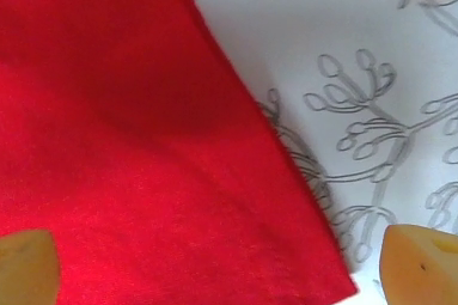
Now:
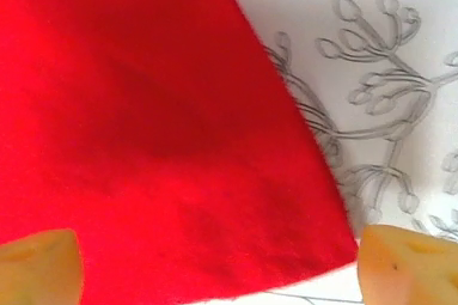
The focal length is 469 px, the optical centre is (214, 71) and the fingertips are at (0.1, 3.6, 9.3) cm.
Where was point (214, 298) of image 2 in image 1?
out of view
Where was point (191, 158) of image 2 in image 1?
[194, 206]
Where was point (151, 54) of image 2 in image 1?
[152, 113]
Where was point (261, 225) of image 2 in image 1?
[262, 266]
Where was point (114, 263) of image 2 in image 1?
out of view
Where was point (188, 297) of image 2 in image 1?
out of view
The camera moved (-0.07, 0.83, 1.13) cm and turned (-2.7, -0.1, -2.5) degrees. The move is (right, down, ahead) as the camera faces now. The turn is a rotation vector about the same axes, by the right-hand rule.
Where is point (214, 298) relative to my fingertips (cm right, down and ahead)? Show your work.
In image 1: out of view, so can't triangulate
Depth by eye ≈ 11.9 cm
Right of the camera = (x - centre x) · depth / focal length = (214 - 214) · 11.9 / 469 = 0.0 cm
Down from the camera = (y - centre y) · depth / focal length = (298 - 71) · 11.9 / 469 = 5.8 cm
Offset = (right, down, depth) - fingertips = (0.0, 5.8, 11.9) - (0.1, 3.6, 9.3) = (-0.1, 2.2, 2.6) cm
Between the fingers? no
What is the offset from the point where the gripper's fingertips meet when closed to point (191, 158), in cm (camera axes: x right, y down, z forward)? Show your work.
In image 1: (194, 206)
Lens distortion: small
Without the rotation = (194, 206) rotated by (2.7, 0.1, 2.5) degrees = (190, 181)
Parallax in y = 181 - 158 = 23 px
Pixels from centre = 181 - 71 = 110 px
Depth = (focal length · move down - pixels from centre · move ahead) / parallax = (469 · 0.83 - 110 · 1.13) / 23 = (389.27 - 124.3) / 23 = 264.97 / 23 = 11.5 cm
Right of the camera = (x - centre x) · depth / focal length = (191 - 214) · 11.5 / 469 = -0.6 cm
Down from the camera = (y - centre y) · depth / focal length = (158 - 71) · 11.5 / 469 = 2.1 cm
Offset = (right, down, depth) - fingertips = (-0.6, 2.1, 11.5) - (0.1, 3.6, 9.3) = (-0.7, -1.5, 2.2) cm
Between the fingers? no
